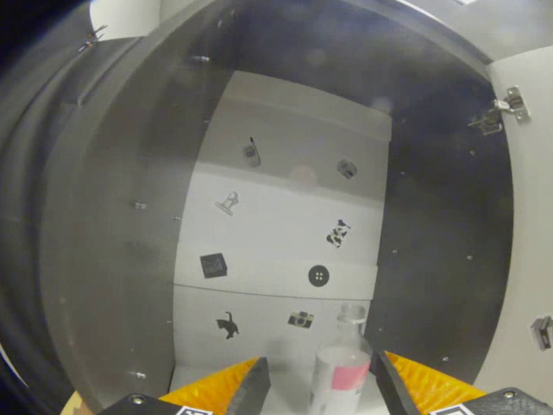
more distant of the surface at (x=340, y=257) / the surface at (x=495, y=380): The surface at (x=340, y=257)
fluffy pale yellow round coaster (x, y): Not in frame
bottle position in the image: (x=338, y=374)
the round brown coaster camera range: No round brown coaster in view
the surface at (x=519, y=283)-the surface at (x=337, y=215) closer to camera: The surface at (x=519, y=283)
